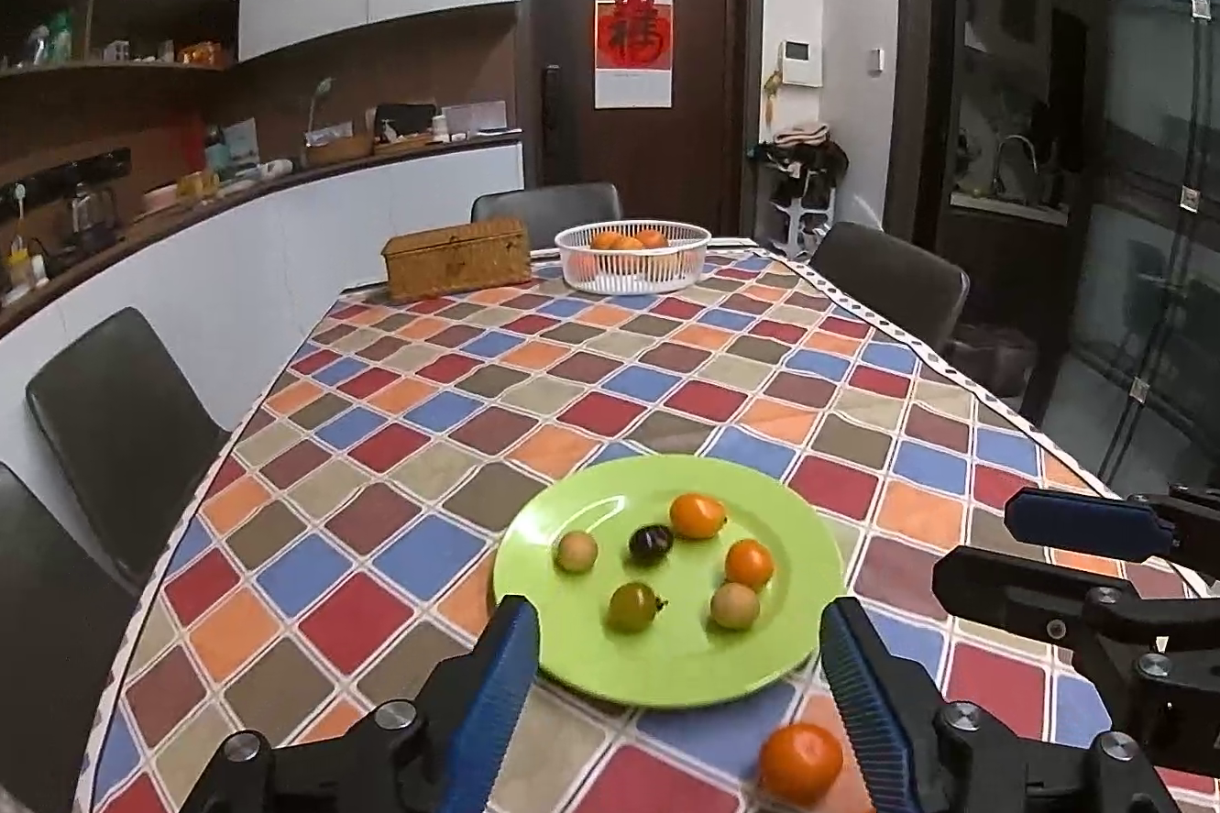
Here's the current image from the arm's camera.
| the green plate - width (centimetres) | 21 |
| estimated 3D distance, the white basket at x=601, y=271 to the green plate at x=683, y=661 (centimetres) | 68 |
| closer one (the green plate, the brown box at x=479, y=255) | green plate |
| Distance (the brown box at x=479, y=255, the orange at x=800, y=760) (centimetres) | 89 |
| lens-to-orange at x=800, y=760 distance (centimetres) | 22 |
